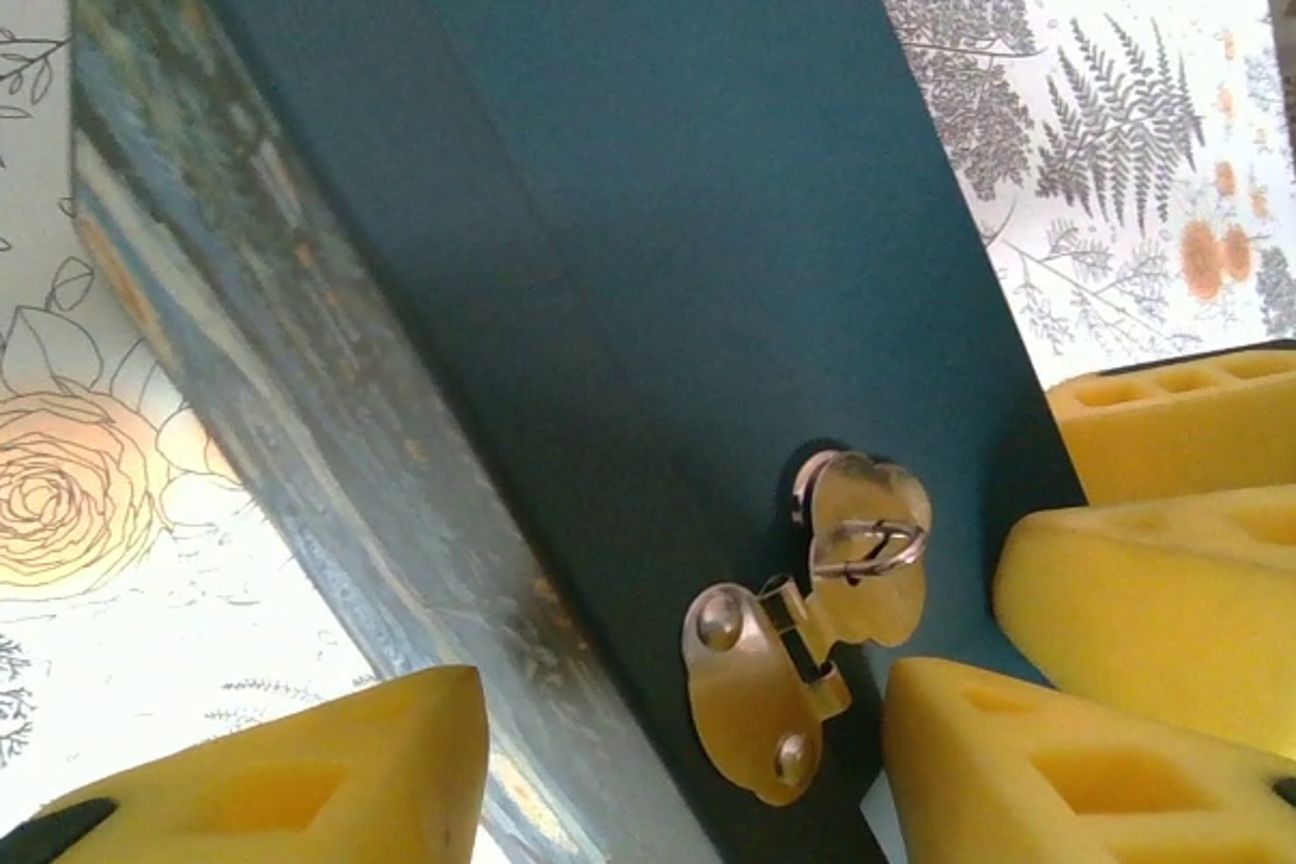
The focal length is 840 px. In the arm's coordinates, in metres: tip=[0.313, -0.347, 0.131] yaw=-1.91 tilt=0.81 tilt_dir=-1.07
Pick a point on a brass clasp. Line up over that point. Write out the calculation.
Brass clasp: at (807, 617)
Spot straight below the gripper: (689, 698)
Offset right in the picture ≈ 0.005 m
Offset up in the picture ≈ 0.009 m
Picture right, in the arm's axes = (cos(yaw), sin(yaw)) = (cos(-1.91), sin(-1.91)) = (-0.333, -0.943)
Picture up, in the arm's axes = (-sin(yaw), cos(yaw)) = (0.943, -0.333)
Move = offset right * picture right + offset up * picture up = 0.005 * (-0.333, -0.943) + 0.009 * (0.943, -0.333) = (0.007, -0.008) m
Target = tip + move = (0.313, -0.347) + (0.007, -0.008) = (0.320, -0.355) m
Length of the move = sqrt(0.007^2 + (-0.008)^2) = 0.011 m
Lined up before the move (within 0.02 m)? 0.011 < 0.02, so yes
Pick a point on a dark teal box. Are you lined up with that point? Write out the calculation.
Dark teal box: at (688, 198)
Spot straight below the gripper: (689, 698)
Offset right in the picture ≈ -0.009 m
Offset up in the picture ≈ 0.051 m
Picture right, in the arm's axes = (cos(yaw), sin(yaw)) = (cos(-1.91), sin(-1.91)) = (-0.333, -0.943)
Picture up, in the arm's axes = (-sin(yaw), cos(yaw)) = (0.943, -0.333)
Move = offset right * picture right + offset up * picture up = -0.009 * (-0.333, -0.943) + 0.051 * (0.943, -0.333) = (0.051, -0.008) m
Target = tip + move = (0.313, -0.347) + (0.051, -0.008) = (0.364, -0.355) m
Length of the move = sqrt(0.051^2 + (-0.008)^2) = 0.052 m
Lined up (within 0.02 m)? 0.052 >= 0.02, so no
